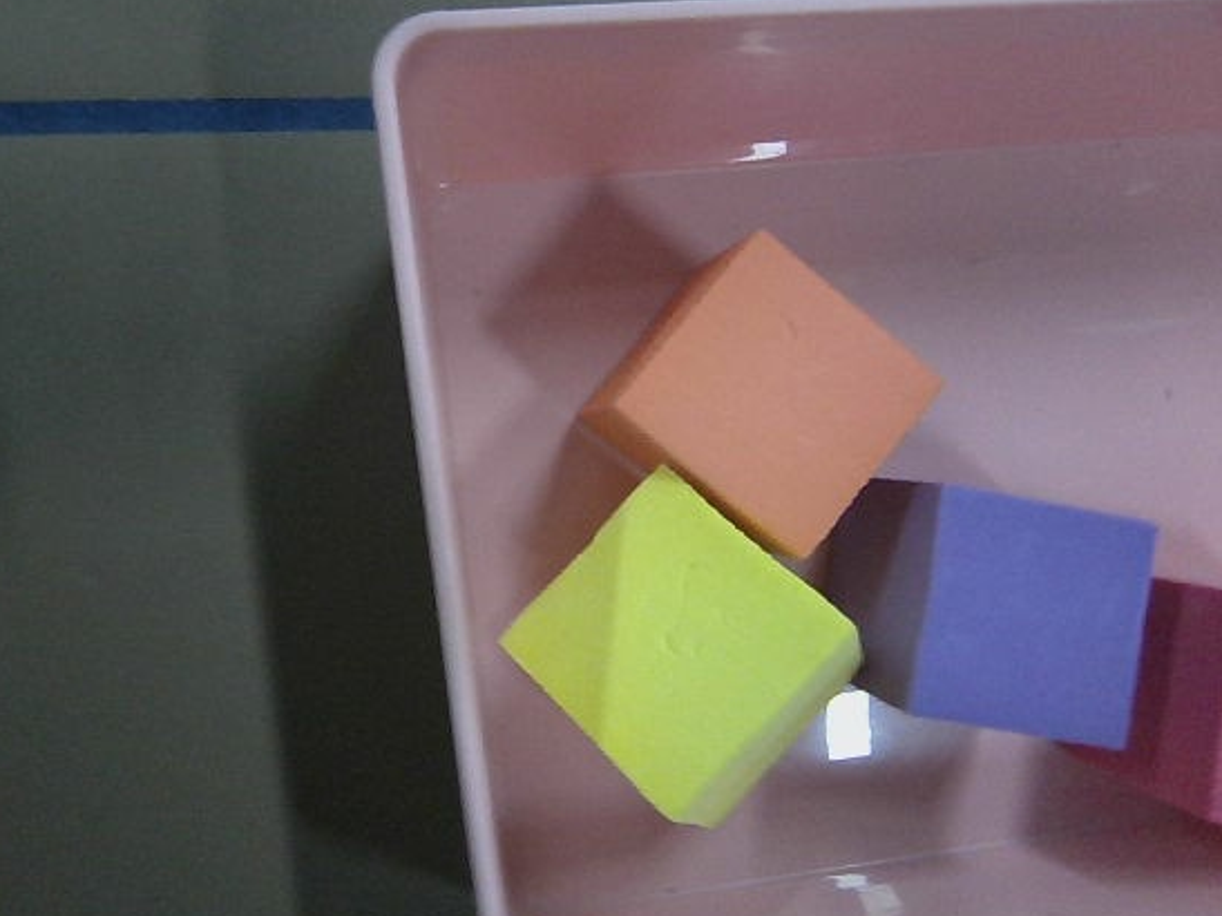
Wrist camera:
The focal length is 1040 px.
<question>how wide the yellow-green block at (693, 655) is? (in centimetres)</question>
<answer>7.6 centimetres</answer>
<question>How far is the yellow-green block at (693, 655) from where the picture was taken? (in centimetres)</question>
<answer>26.9 centimetres</answer>
